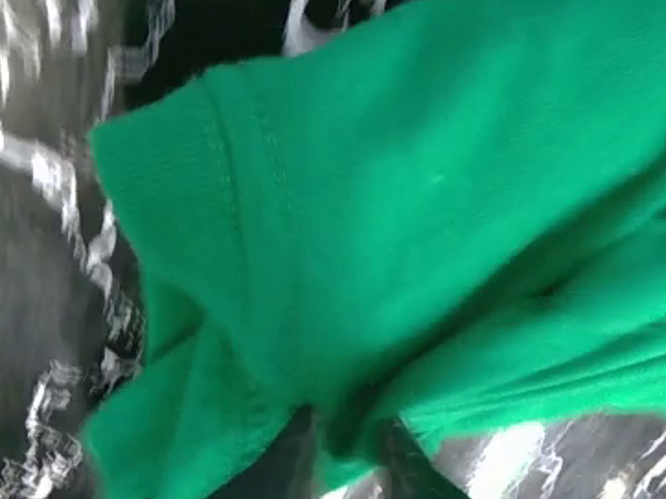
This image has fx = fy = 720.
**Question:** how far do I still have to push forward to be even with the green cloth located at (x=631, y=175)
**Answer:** That'd be 24 millimetres.

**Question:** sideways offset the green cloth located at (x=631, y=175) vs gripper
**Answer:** It's 52 millimetres to the right.

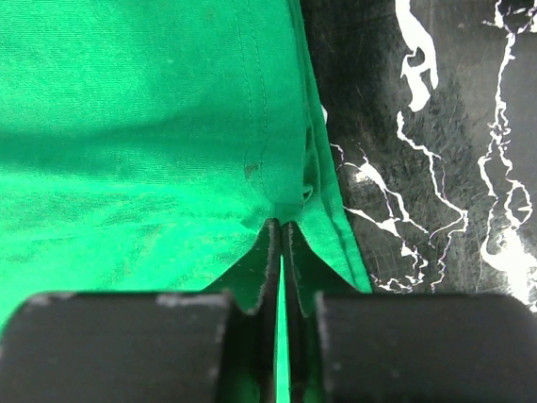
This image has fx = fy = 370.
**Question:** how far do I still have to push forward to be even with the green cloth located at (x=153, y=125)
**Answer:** That'd be 25 millimetres.

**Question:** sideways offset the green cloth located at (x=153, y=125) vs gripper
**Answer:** It's 49 millimetres to the left.

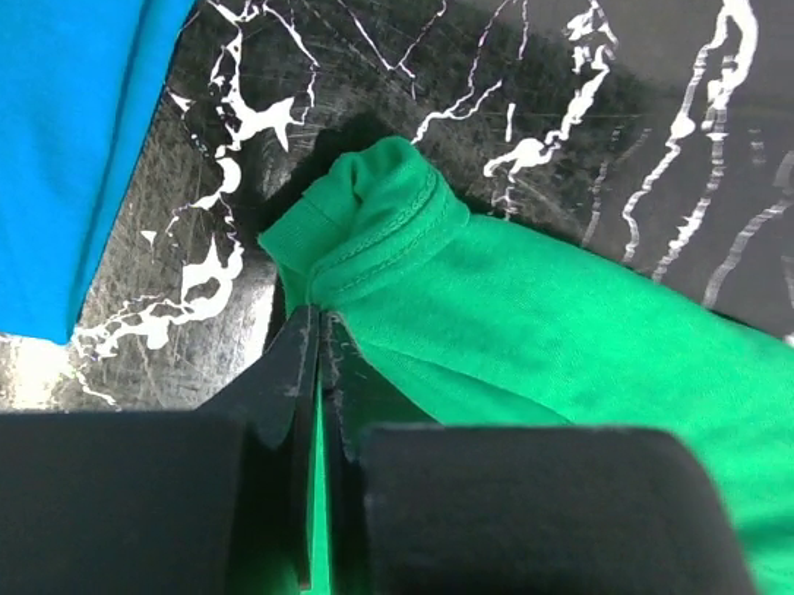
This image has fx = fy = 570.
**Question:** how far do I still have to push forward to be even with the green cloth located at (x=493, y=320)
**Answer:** That'd be 19 millimetres.

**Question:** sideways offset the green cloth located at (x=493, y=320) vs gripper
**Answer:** It's 55 millimetres to the right.

